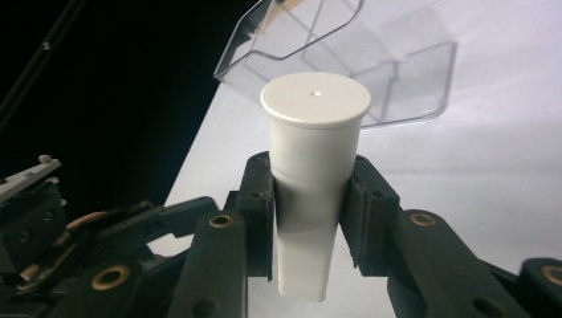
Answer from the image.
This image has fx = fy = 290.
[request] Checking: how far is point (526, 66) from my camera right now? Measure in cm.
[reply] Roughly 14.8cm
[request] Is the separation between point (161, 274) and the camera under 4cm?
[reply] No
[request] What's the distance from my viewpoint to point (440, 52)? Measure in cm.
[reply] Roughly 19.3cm
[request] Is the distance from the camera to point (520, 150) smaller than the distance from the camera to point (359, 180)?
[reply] No
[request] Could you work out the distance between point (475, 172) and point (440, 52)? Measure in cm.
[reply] Roughly 9.3cm
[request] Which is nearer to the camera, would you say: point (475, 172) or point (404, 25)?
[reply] Point (475, 172)
